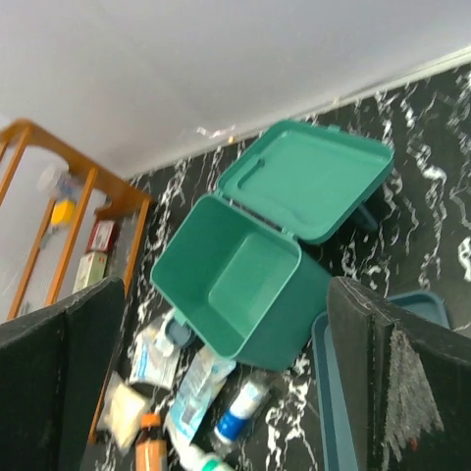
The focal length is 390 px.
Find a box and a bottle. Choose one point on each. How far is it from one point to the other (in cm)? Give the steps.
Box: at (91, 269), depth ≈ 83.1 cm
Bottle: at (150, 444), depth ≈ 55.0 cm
Offset in the image plane ≈ 30.1 cm
Depth offset = 83.1 - 55.0 = 28.1 cm
Straight-line distance = √(offset in the image plane² + depth offset²) = √(30.1² + 28.1²) = 41.2 cm
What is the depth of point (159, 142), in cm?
87.9
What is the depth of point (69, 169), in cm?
74.2
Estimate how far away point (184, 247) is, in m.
0.58
